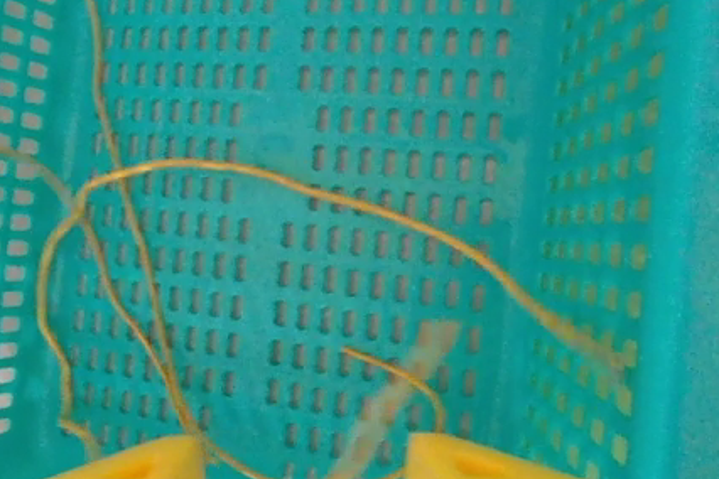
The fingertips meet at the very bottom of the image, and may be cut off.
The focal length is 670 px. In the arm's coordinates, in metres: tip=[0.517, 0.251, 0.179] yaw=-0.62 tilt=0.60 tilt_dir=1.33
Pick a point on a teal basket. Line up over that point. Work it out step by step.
Teal basket: pixel (490, 24)
Where the gripper would land: (405, 355)
Gap right in the picture ≈ 0.033 m
Gap up in the picture ≈ 0.117 m
Picture right, in the arm's axes = (cos(yaw), sin(yaw)) = (cos(-0.62), sin(-0.62)) = (0.814, -0.581)
Picture up, in the arm's axes = (-sin(yaw), cos(yaw)) = (0.581, 0.814)
Move = gap right × picture right + gap up × picture up = 0.033 × (0.814, -0.581) + 0.117 × (0.581, 0.814) = (0.095, 0.076) m
Goal = tip + move = (0.517, 0.251) + (0.095, 0.076) = (0.612, 0.327) m
Length of the move = √(0.095² + 0.076²) = 0.122 m
Lined up already (within 0.02 m)? 0.122 ≥ 0.02, so no
